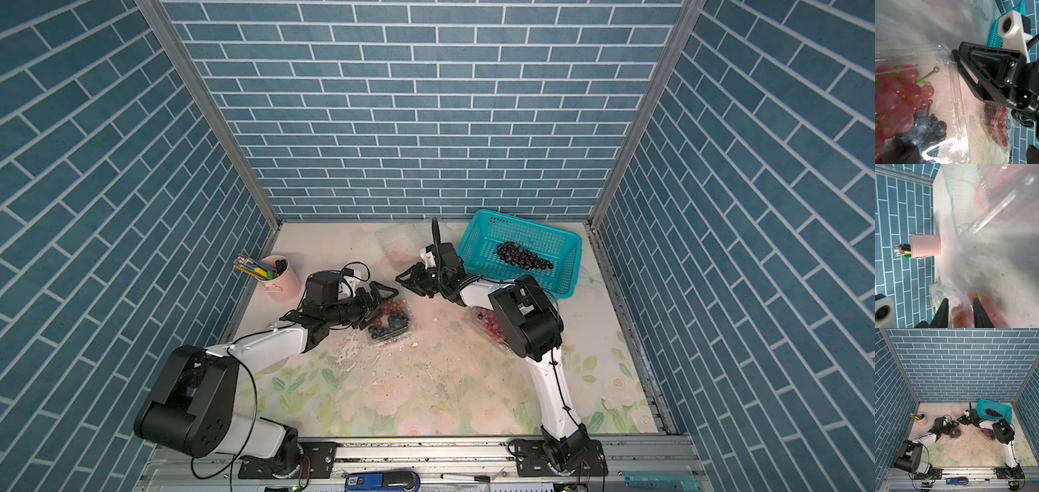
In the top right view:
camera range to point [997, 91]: 126 mm.
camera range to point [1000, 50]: 135 mm.
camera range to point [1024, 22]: 132 mm.
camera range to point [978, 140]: 320 mm.
